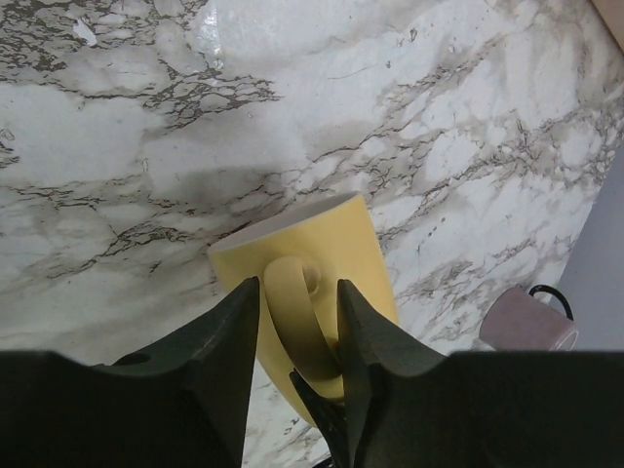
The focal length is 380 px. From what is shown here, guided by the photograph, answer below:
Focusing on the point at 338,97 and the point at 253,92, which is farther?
the point at 338,97

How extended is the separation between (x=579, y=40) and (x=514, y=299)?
0.308m

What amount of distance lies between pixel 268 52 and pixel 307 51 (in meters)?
0.024

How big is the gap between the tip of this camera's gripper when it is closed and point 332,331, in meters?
0.025

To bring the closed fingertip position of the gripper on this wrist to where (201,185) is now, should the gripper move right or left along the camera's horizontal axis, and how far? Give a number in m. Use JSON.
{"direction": "left", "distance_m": 0.054}

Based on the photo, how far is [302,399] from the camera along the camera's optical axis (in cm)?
15.4

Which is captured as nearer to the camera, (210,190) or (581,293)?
(210,190)

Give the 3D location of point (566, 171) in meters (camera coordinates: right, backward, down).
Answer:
(0.310, -0.466, -0.083)

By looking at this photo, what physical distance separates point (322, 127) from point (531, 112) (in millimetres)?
248

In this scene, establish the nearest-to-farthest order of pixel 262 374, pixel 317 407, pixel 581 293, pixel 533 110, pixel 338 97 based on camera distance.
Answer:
1. pixel 317 407
2. pixel 338 97
3. pixel 262 374
4. pixel 533 110
5. pixel 581 293

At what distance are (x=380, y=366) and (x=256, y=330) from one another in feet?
0.259

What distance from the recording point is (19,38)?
0.455ft

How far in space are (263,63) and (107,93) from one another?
7.6 cm

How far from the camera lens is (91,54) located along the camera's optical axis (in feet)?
0.500

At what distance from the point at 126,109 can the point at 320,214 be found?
0.099 m

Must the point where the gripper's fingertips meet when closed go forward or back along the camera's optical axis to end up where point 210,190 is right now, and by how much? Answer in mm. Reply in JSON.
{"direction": "forward", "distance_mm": 58}

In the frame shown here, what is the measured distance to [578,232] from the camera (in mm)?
588

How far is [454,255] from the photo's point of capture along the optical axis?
0.393m

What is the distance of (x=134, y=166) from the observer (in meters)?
0.180

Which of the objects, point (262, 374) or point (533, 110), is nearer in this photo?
point (262, 374)

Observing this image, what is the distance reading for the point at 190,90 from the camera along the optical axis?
180mm

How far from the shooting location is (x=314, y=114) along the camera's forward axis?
225 mm

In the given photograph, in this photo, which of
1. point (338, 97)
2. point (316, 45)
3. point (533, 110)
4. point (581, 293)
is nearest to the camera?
point (316, 45)

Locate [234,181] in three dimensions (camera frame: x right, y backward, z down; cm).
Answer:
(-4.5, -21.4, -3.2)

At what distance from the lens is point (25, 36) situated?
0.458 feet

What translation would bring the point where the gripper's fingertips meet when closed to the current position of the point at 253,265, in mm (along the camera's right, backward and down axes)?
(-18, -5, -8)

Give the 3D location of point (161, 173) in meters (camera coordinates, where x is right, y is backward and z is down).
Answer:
(-0.076, -0.189, -0.033)
